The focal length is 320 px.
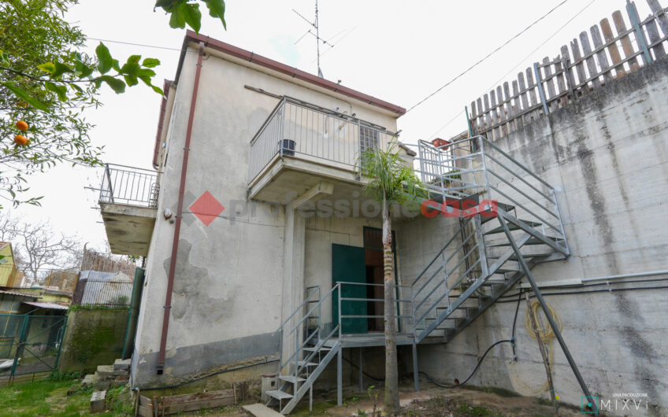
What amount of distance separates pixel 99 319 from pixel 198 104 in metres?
7.60

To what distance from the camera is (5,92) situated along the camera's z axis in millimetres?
3471

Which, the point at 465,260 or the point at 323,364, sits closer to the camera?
the point at 323,364

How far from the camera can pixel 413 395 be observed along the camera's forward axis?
6.56 metres

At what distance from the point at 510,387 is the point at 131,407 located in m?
7.08

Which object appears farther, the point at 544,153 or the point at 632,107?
the point at 544,153

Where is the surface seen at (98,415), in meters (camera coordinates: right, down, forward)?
(-4.23, 3.73, 5.82)

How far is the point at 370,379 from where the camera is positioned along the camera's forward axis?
7.96 metres

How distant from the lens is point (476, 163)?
785 centimetres

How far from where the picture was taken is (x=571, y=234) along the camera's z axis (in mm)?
5938

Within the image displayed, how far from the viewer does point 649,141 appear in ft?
16.9

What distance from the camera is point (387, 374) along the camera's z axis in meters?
5.19

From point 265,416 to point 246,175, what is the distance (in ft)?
16.4

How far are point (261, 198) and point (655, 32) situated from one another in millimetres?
7825

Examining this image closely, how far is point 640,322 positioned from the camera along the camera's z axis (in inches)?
193

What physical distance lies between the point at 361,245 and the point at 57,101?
22.8 ft

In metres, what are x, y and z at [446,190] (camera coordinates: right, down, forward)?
(2.15, -0.35, 6.21)

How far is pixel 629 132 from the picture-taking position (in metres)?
5.40

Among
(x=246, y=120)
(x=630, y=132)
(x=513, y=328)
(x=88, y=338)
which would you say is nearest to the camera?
(x=630, y=132)

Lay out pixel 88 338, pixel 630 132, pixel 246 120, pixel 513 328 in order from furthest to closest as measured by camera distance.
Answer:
pixel 88 338 > pixel 246 120 > pixel 513 328 > pixel 630 132

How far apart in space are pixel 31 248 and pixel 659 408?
3536 centimetres

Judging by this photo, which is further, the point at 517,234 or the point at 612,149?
the point at 517,234

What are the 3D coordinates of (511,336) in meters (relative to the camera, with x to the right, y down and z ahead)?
(3.56, 2.57, 6.49)
